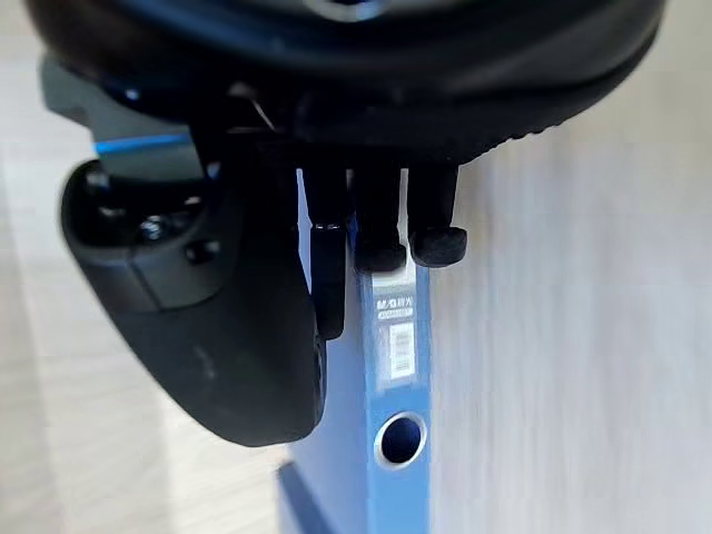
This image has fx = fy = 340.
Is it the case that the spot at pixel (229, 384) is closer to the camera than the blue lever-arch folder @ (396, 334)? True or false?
true
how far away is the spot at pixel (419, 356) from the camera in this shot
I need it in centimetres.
13.5 cm
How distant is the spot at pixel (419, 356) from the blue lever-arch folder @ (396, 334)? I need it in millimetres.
14 mm
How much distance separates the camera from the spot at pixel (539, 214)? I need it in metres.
0.115 m
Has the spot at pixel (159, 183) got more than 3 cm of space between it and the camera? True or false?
true
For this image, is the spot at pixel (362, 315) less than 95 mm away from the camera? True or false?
false
